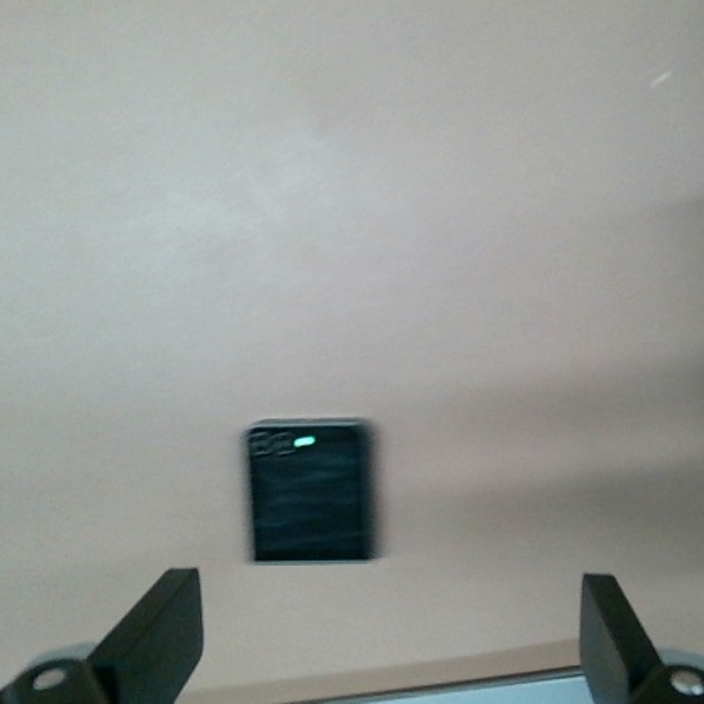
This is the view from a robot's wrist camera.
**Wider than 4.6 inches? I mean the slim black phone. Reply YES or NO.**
NO

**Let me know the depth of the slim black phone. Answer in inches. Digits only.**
15.0

